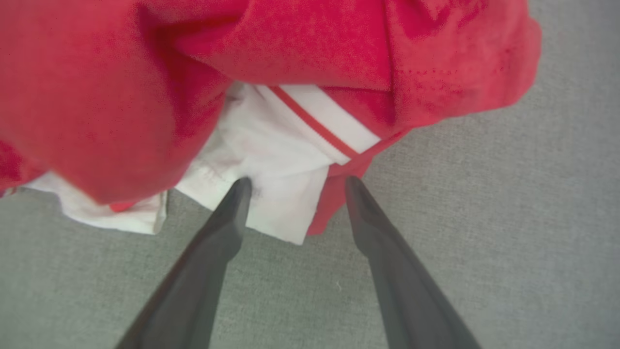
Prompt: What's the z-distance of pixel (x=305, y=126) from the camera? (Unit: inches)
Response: 4 inches.

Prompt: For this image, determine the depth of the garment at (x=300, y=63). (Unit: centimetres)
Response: 7 centimetres.

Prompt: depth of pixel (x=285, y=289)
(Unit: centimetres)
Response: 12 centimetres.

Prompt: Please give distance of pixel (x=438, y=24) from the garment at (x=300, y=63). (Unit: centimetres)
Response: 5 centimetres.

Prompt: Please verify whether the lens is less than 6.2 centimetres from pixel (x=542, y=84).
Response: No.

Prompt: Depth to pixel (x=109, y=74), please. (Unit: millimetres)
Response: 56 millimetres.

